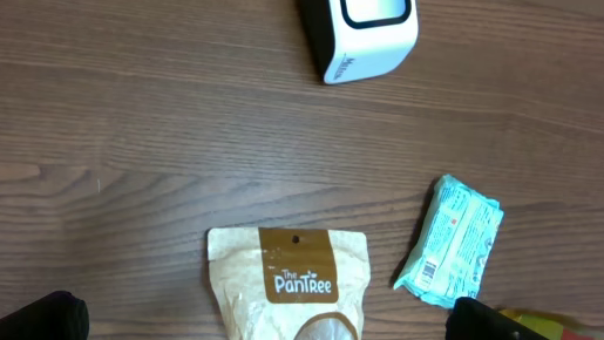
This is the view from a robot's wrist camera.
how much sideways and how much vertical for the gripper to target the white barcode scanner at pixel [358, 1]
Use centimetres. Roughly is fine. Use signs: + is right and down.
+8, -7

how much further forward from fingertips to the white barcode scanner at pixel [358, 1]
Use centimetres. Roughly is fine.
30

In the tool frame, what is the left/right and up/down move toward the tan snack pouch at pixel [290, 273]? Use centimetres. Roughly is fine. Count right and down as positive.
+2, +14

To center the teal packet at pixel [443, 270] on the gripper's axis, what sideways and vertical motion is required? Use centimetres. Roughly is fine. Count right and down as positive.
+17, +16

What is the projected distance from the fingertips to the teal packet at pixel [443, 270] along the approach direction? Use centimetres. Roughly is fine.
21

